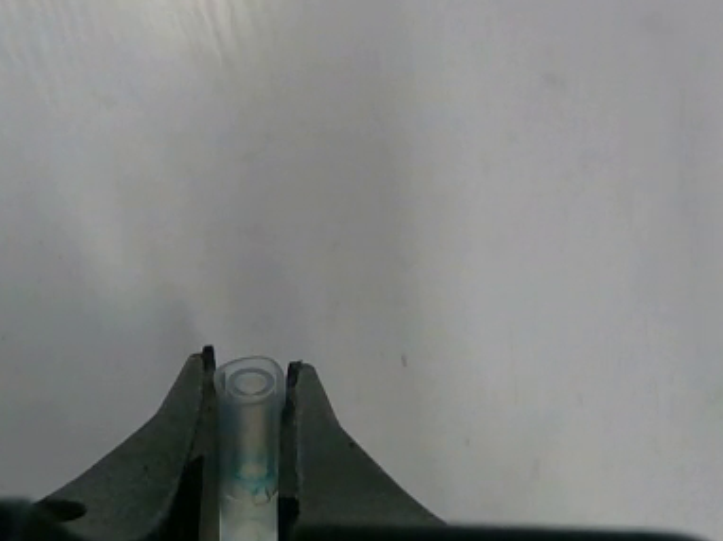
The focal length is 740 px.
lens-to-surface at (559, 65) distance: 9.8 in
proximity winner the surface at (78, 411) vs the surface at (597, 261): the surface at (78, 411)
the surface at (78, 411) distance from the surface at (597, 261): 7.3 in
the surface at (216, 284) depth estimate: 8.9 in
the surface at (394, 243) depth (from camera): 9.6 in
the surface at (693, 112) distance to camera: 10.7 in
estimated depth of the surface at (52, 131): 7.8 in
point-to-point distance the surface at (559, 65)–the surface at (52, 131): 6.3 in
